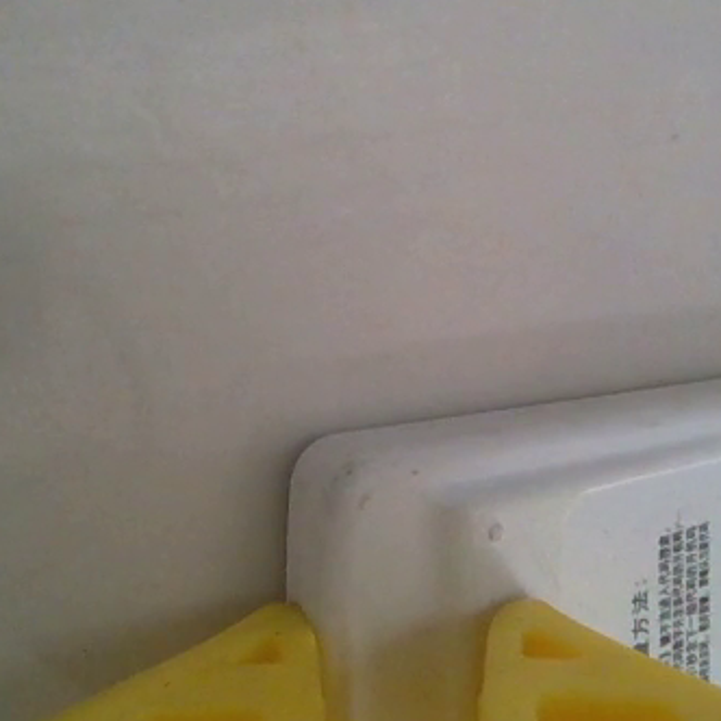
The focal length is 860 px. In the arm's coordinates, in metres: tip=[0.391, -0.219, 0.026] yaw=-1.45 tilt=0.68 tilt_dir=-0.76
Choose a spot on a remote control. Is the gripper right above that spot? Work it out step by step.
Remote control: at (719, 557)
Where the gripper would land: (408, 653)
Offset right in the picture ≈ 0.041 m
Offset up in the picture ≈ 0.006 m
Picture right, in the arm's axes = (cos(yaw), sin(yaw)) = (cos(-1.45), sin(-1.45)) = (0.121, -0.993)
Picture up, in the arm's axes = (-sin(yaw), cos(yaw)) = (0.993, 0.121)
Move = offset right · picture right + offset up · picture up = 0.041 · (0.121, -0.993) + 0.006 · (0.993, 0.121) = (0.011, -0.040) m
Target = tip + move = (0.391, -0.219) + (0.011, -0.040) = (0.402, -0.259) m
Length of the move = √(0.011² + (-0.040)²) = 0.041 m
Lined up (within 0.02 m)? 0.041 ≥ 0.02, so no
